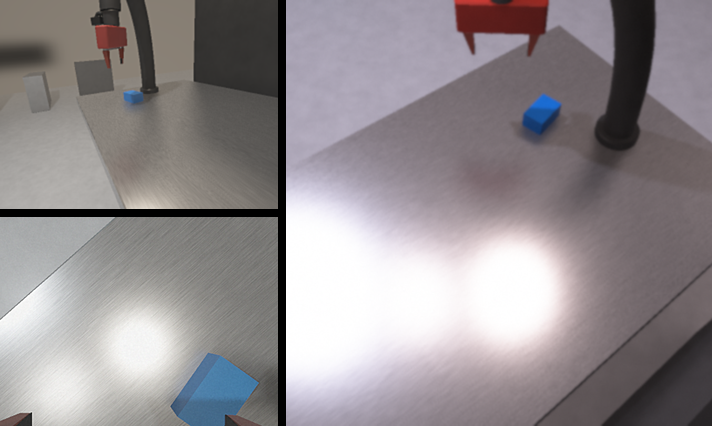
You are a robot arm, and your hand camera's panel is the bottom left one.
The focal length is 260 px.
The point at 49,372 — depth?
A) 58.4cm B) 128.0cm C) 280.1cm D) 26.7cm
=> D
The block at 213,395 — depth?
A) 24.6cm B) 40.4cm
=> A
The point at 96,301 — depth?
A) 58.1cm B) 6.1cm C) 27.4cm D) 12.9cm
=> C
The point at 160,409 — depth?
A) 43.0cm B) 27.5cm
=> B
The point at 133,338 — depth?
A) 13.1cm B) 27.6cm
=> B
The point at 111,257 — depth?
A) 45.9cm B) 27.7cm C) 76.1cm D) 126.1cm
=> B
